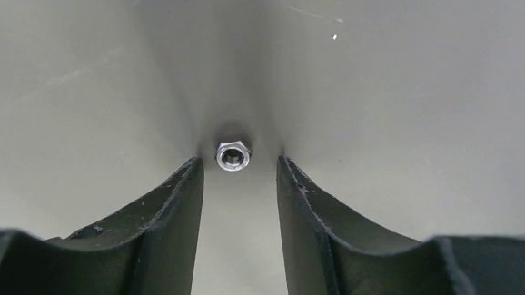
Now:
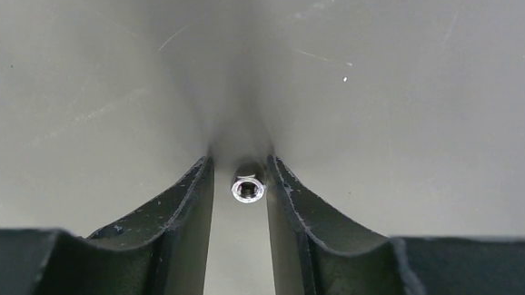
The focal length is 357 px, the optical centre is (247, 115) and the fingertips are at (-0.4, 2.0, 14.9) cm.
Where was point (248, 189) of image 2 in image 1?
[234, 157]
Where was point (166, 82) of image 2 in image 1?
[143, 42]
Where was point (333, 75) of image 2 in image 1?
[323, 33]
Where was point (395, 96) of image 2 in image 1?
[389, 57]
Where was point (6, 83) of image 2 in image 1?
out of view
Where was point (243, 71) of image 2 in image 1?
[226, 29]
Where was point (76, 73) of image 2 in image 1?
[45, 31]
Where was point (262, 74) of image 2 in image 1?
[247, 33]
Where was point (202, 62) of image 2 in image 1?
[181, 19]
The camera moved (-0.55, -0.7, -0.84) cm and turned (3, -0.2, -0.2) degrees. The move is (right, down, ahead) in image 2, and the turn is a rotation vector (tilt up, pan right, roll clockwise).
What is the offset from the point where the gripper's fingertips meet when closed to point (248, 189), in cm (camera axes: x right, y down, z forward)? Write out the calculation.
Same point in image 1: (234, 157)
Lens distortion: small
Corrected for the turn = (234, 157) rotated by (-3, 0.2, 0.2) degrees = (235, 176)
Shift in x = 235 - 248 = -13 px
Pixels from centre = 235 - 247 = -12 px
Depth = (focal length × move right - pixels from centre × move ahead) / shift = (357 × (-0.55) - (-12) × (-0.84)) / (-13) = (-196.35 - 10.08) / (-13) = -206.43 / (-13) = 15.9 cm
Right of the camera = (x - centre x) × depth / focal length = (248 - 247) × 15.9 / 357 = 0.0 cm
Down from the camera = (y - centre y) × depth / focal length = (189 - 115) × 15.9 / 357 = 3.3 cm
Offset = (right, down, depth) - fingertips = (0.0, 3.3, 15.9) - (-0.4, 2.0, 14.9) = (0.4, 1.3, 1.0) cm
Between the fingers? maybe
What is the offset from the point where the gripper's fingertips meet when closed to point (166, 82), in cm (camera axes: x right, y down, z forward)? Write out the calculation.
Same point in image 1: (143, 42)
Lens distortion: small
Corrected for the turn = (143, 42) rotated by (-3, 0.2, 0.2) degrees = (146, 61)
Shift in y = 61 - 82 = -21 px
Pixels from centre = 61 - 115 = -54 px
Depth = (focal length × move down - pixels from centre × move ahead) / shift = (357 × (-0.7) - (-54) × (-0.84)) / (-21) = (-249.9 - 45.36) / (-21) = -295.26 / (-21) = 14.1 cm
Right of the camera = (x - centre x) × depth / focal length = (166 - 247) × 14.1 / 357 = -3.2 cm
Down from the camera = (y - centre y) × depth / focal length = (82 - 115) × 14.1 / 357 = -1.3 cm
Offset = (right, down, depth) - fingertips = (-3.2, -1.3, 14.1) - (-0.4, 2.0, 14.9) = (-2.8, -3.3, -0.8) cm
Between the fingers? no
